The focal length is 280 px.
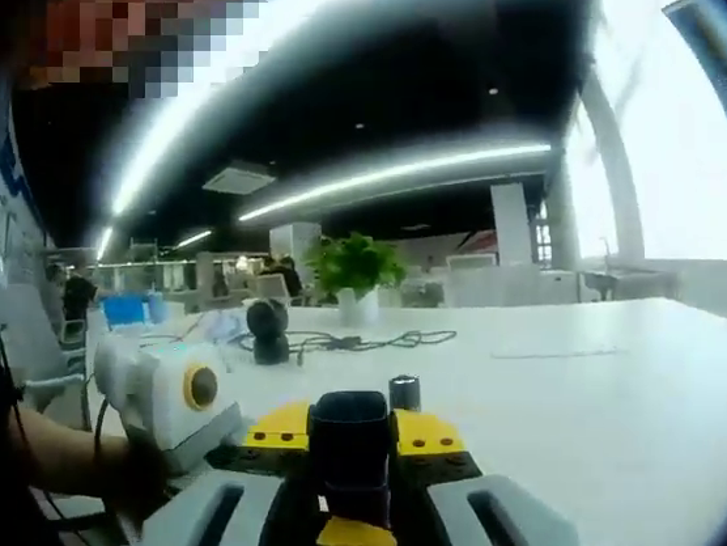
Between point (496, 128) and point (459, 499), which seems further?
point (496, 128)

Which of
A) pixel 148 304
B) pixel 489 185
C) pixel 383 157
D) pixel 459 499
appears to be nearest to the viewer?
pixel 459 499

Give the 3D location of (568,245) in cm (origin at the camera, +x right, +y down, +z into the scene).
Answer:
(329.9, -46.0, 357.2)

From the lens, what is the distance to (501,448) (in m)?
0.210

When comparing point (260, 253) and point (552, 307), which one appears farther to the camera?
point (260, 253)

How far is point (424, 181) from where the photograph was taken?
14.580ft

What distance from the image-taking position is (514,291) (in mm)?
1268

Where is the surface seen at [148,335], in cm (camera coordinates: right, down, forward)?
(-79.5, 22.7, 77.6)

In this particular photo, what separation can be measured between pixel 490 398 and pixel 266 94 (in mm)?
2879

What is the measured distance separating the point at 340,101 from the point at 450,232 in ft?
10.771

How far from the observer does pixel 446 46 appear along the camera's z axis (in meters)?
1.673

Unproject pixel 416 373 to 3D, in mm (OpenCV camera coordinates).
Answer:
(93, 176, 456)

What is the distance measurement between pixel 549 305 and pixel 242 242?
510.0cm

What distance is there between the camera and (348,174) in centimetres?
415.6

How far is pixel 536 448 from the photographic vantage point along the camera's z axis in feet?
0.629

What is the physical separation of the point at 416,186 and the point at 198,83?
372.9 cm

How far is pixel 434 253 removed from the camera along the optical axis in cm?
507.2

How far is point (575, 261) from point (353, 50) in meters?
3.883

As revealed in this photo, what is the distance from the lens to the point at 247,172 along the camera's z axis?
3388mm

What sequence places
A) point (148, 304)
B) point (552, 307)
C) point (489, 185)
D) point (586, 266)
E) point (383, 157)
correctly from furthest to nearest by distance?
point (489, 185), point (383, 157), point (586, 266), point (148, 304), point (552, 307)

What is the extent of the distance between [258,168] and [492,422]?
3982 millimetres

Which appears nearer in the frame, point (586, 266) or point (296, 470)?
point (296, 470)

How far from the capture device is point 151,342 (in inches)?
27.39
